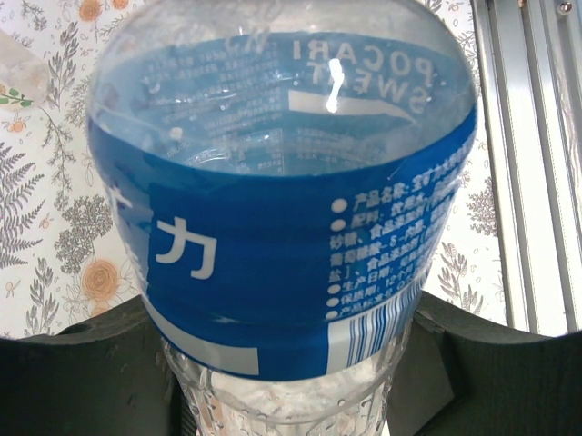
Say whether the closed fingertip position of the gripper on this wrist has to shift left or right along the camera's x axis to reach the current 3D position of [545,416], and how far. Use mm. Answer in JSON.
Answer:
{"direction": "right", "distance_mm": 20}

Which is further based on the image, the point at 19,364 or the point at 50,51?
the point at 50,51

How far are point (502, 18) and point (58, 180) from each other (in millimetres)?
485

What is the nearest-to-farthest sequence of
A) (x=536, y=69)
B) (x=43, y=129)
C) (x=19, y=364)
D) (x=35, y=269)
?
(x=19, y=364), (x=536, y=69), (x=35, y=269), (x=43, y=129)

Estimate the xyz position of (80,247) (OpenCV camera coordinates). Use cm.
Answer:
(-21.5, 3.0, 36.7)

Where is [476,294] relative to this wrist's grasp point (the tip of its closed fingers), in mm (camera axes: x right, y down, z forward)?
(161, 47, 156)

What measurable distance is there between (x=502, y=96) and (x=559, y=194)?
4.05 inches

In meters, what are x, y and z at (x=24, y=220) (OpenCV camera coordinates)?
(-0.286, 0.002, 0.382)

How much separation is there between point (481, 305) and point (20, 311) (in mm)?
447

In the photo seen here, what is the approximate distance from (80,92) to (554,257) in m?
0.505

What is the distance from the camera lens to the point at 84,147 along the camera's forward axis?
15.22 inches

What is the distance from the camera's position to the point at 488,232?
0.312 meters

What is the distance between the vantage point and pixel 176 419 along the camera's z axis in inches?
2.52

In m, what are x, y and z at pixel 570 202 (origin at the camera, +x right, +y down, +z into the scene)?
(0.246, -0.015, 0.307)

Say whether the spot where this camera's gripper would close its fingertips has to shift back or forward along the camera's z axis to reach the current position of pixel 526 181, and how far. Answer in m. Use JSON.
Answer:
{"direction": "forward", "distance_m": 0.166}

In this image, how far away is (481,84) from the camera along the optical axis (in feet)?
1.100

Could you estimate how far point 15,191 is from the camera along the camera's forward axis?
390 millimetres

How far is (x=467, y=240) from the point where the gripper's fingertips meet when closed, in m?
0.228

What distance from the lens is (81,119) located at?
393mm

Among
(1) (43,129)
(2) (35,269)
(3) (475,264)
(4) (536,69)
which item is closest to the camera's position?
(3) (475,264)

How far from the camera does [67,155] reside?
38.8 centimetres

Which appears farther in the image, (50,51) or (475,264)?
(50,51)

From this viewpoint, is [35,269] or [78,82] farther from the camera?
[78,82]

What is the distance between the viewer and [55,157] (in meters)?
0.390

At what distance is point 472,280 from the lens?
307 mm

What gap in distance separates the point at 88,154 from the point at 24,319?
0.600 feet

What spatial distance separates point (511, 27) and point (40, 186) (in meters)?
0.512
